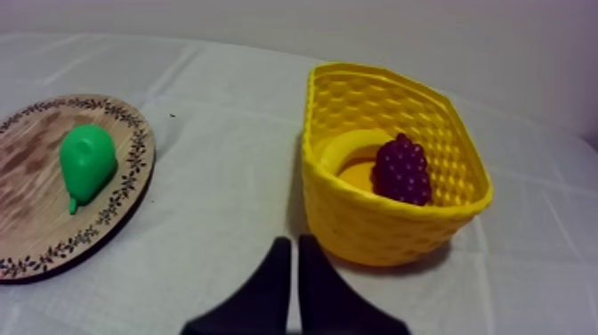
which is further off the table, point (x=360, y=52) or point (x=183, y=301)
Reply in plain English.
Point (x=360, y=52) is higher.
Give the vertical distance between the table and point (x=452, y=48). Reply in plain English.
It's 0.085 meters up.
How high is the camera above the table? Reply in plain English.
The camera is at 0.272 meters.
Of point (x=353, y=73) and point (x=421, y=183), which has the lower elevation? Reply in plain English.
It's point (x=421, y=183).
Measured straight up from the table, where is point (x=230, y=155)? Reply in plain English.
Its height is 0.000 meters.
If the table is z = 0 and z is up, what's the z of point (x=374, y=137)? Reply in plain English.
It's 0.034 meters up.
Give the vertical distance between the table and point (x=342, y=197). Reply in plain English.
It's 0.095 meters up.
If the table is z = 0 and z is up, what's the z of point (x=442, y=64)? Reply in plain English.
It's 0.048 meters up.
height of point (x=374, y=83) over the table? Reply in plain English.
Its height is 0.085 meters.
